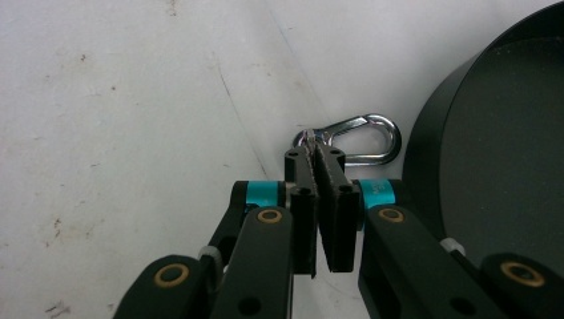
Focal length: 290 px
Query: What distance is the silver carabiner @ <362, 138> from the camera at?
Result: I'd estimate 0.129 meters.
Query: what depth is the spot at <342, 197> at
Result: The spot at <342, 197> sits about 0.075 meters away.
Query: does the camera sit more than 0.25 meters from the spot at <468, 146>
Result: Nope
Query: What distance is the spot at <491, 222> from the camera at?
Result: 0.126 meters.
Query: distance from the silver carabiner @ <362, 138> to the spot at <468, 146>?
Result: That's roughly 0.049 meters.
Query: What's the distance from my viewpoint to the spot at <125, 226>?
Result: I'd estimate 0.121 meters.
